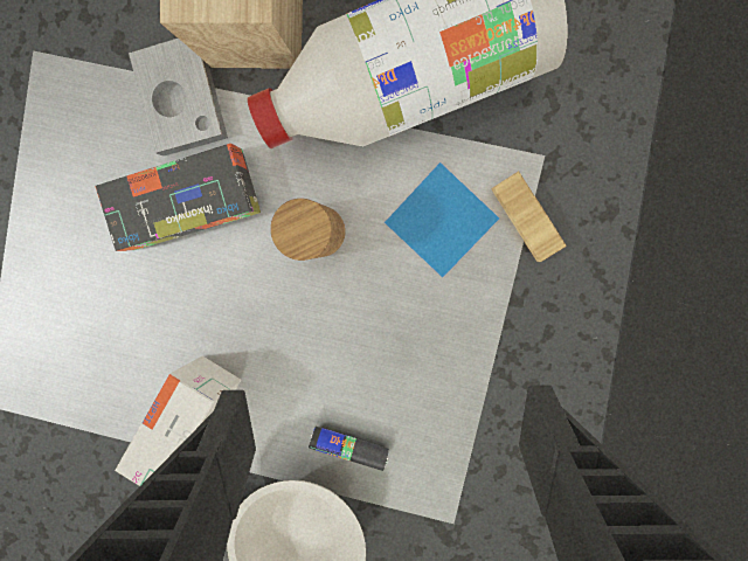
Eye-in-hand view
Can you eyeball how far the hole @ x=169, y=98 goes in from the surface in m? approx. 0.008 m
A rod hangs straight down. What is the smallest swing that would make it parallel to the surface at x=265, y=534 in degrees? approx. 38°
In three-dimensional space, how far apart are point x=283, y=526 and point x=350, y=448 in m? approx. 0.076 m
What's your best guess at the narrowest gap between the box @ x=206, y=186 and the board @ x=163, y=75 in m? approx. 0.009 m
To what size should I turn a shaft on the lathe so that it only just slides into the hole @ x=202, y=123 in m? approx. 0.009 m
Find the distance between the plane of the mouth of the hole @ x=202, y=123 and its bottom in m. approx. 0.004 m
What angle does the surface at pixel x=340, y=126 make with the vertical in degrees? approx. 29°
